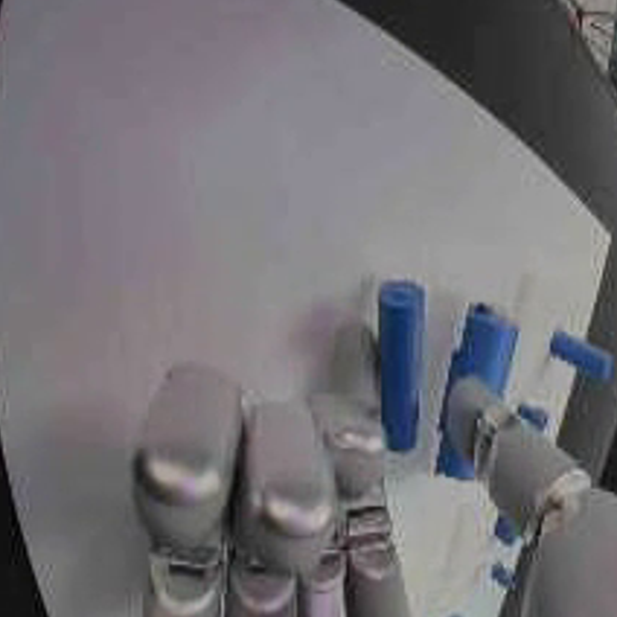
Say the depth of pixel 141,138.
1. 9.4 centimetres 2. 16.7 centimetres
1. 9.4 centimetres
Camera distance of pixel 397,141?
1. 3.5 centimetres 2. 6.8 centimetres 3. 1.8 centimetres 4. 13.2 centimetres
4. 13.2 centimetres
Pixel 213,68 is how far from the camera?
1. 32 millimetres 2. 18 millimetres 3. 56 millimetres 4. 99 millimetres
4. 99 millimetres
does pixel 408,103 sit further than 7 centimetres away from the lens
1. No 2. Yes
2. Yes
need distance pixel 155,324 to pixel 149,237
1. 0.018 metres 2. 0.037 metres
1. 0.018 metres
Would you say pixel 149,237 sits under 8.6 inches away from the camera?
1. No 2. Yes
2. Yes
